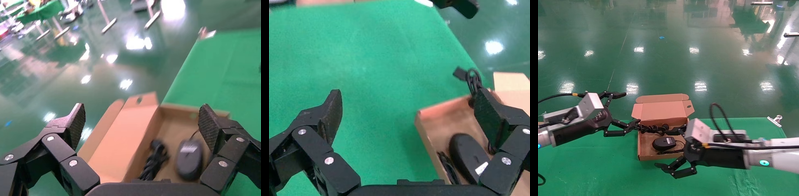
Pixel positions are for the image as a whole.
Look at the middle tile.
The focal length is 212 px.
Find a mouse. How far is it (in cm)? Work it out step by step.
Location: (470, 153)
Edge pixels: (456, 167), (480, 146)
Apparent span = √((480 - 456)² + (167 - 146)²) = 32 px
True span ≈ 6.0 cm
Depth = focal length × true span / apparent span = 212 × 6.0 / 32 = 39.8 cm
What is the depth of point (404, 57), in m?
0.573
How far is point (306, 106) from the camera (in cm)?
45.7
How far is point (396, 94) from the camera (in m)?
0.493
